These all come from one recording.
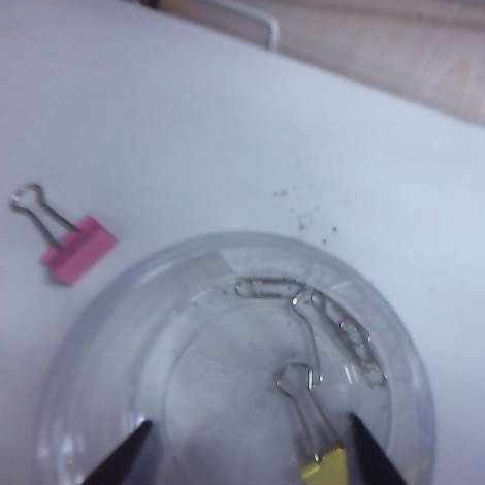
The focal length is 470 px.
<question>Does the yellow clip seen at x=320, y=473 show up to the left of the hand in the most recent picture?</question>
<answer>No</answer>
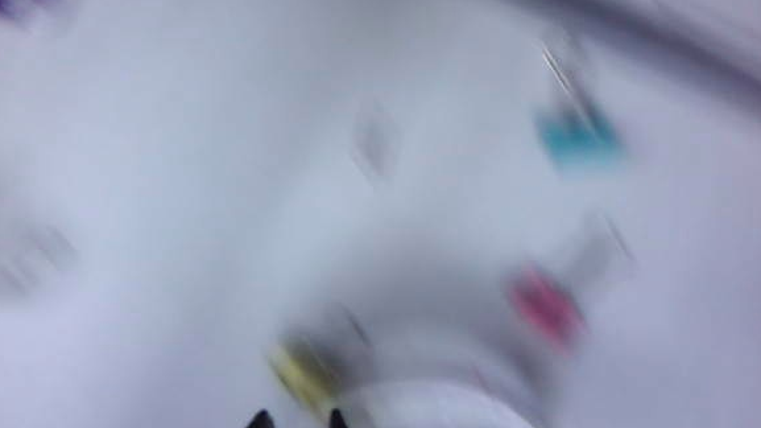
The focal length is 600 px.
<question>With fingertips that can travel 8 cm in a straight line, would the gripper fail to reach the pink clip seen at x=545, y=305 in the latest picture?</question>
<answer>Yes</answer>
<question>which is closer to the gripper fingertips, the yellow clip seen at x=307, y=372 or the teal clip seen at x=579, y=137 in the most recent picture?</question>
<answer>The yellow clip</answer>
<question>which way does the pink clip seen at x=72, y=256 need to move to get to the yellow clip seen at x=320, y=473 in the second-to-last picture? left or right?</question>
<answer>Right</answer>
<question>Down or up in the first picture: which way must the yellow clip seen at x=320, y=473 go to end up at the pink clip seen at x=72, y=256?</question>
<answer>Up</answer>
